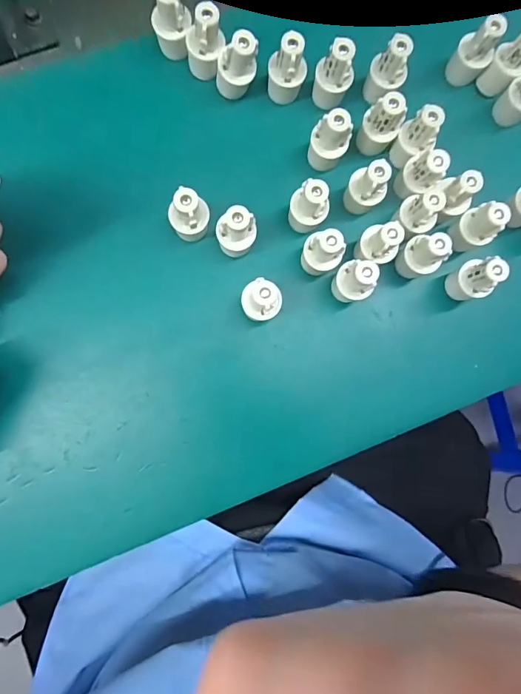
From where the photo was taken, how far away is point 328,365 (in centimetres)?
28.1

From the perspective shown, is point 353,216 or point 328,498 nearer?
point 353,216

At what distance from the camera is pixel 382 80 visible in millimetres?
276

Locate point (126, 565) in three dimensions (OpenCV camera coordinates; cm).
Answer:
(-10.8, 17.6, 34.7)

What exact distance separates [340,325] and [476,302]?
97 mm

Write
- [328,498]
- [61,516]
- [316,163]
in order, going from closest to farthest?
[61,516] < [316,163] < [328,498]

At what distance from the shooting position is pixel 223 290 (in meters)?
0.279

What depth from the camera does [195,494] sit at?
10.53 inches

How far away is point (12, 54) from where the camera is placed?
270 mm

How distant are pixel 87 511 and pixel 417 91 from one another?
36.4cm

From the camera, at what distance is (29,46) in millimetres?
272

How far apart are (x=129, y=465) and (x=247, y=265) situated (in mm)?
146

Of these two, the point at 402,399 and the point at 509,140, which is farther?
the point at 509,140

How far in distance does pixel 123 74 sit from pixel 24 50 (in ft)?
0.202

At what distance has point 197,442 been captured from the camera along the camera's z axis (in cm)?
27.2

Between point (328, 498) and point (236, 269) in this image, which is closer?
point (236, 269)

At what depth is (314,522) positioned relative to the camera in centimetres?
35.4

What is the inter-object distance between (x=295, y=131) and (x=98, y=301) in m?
0.172

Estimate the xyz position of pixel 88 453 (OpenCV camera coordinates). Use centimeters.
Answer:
(-10.5, 6.5, 26.3)

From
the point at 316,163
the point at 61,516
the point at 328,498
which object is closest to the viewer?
the point at 61,516

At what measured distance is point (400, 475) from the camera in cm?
47.3

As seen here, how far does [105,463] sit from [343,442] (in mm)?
149

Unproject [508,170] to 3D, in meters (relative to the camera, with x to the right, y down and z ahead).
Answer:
(0.181, -0.129, 0.313)
